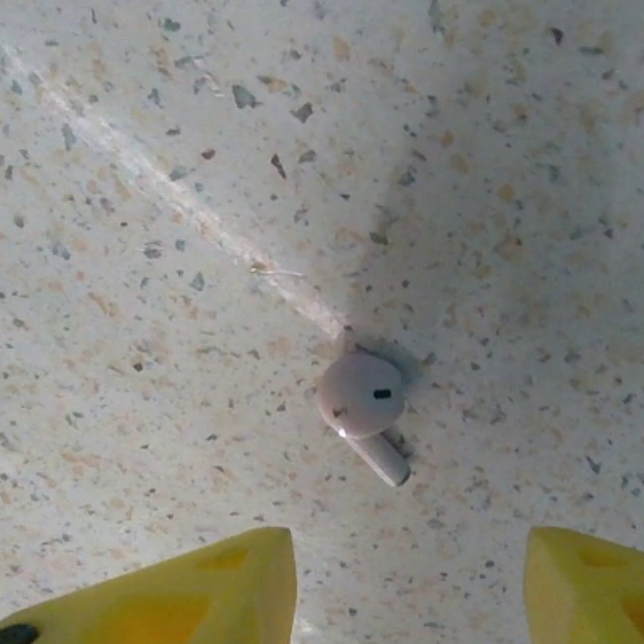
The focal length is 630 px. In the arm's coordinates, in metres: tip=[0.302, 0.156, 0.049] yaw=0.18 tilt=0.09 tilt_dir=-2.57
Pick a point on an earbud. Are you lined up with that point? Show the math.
Earbud: pixel (358, 387)
Going straight down, the gripper lands at: (422, 404)
Gap right in the picture ≈ -0.012 m
Gap up in the picture ≈ 0.008 m
Picture right, in the arm's axes = (cos(yaw), sin(yaw)) = (cos(0.18), sin(0.18)) = (0.984, 0.179)
Picture up, in the arm's axes = (-sin(yaw), cos(yaw)) = (-0.179, 0.984)
Move = gap right × picture right + gap up × picture up = -0.012 × (0.984, 0.179) + 0.008 × (-0.179, 0.984) = (-0.013, 0.006) m
New position = tip + move = (0.302, 0.156) + (-0.013, 0.006) = (0.289, 0.162) m
Length of the move = √((-0.013)² + 0.006²) = 0.014 m
Lined up (within 0.02 m)? 0.014 < 0.02, so yes
